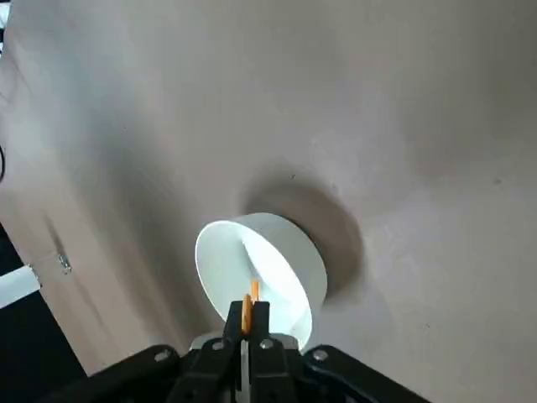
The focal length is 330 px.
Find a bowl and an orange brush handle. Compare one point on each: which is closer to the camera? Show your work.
Bowl: at (259, 269), depth ≈ 30.0 cm
Orange brush handle: at (247, 306), depth ≈ 14.0 cm
Comparison: 14.0 < 30.0
Closer: orange brush handle
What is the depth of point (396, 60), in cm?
17.0
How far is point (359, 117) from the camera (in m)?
0.193
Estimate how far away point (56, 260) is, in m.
0.778
